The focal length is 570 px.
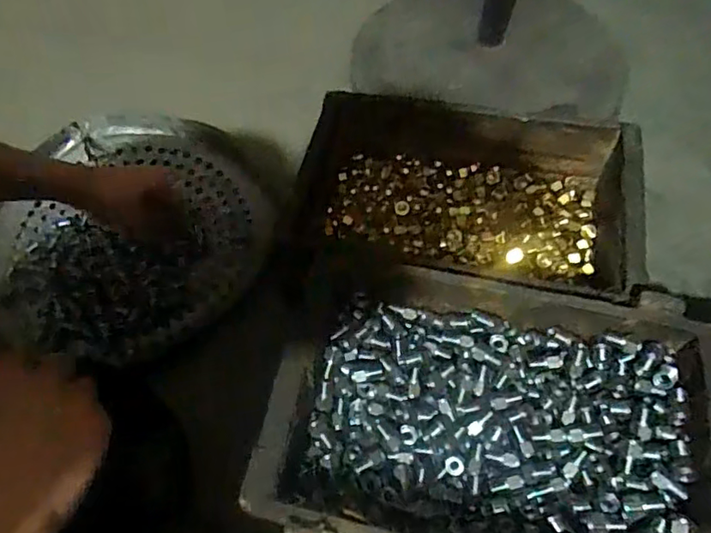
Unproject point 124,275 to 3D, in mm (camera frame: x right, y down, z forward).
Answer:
(-280, 10, 673)

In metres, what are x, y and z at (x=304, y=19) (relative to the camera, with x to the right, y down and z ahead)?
(-0.096, -0.458, 1.051)

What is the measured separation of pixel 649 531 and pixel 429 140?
1.508 feet

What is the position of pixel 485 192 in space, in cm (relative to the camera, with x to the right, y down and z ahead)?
(15.4, -9.0, 70.4)

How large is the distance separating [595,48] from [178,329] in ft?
2.504

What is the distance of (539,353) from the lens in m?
0.542

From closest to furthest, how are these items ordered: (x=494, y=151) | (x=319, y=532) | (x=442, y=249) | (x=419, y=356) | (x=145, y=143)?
1. (x=319, y=532)
2. (x=419, y=356)
3. (x=442, y=249)
4. (x=494, y=151)
5. (x=145, y=143)

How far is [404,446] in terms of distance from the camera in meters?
0.511

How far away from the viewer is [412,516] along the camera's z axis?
46.8cm

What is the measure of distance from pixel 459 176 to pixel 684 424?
0.364 meters

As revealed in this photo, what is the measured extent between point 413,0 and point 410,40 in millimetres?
119

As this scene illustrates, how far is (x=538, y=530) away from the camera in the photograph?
469 mm

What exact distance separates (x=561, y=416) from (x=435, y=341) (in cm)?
12.8

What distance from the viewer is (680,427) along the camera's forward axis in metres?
0.481

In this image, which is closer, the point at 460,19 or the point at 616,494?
the point at 616,494

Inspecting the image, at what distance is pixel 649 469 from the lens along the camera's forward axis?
47.9cm

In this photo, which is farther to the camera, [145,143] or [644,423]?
[145,143]

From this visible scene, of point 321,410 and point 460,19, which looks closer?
point 321,410

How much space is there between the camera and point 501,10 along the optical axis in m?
0.852

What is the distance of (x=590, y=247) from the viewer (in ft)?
2.239

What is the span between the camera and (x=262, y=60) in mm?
1081

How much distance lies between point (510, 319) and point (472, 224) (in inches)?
6.25

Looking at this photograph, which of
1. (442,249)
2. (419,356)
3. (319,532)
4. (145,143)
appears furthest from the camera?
(145,143)
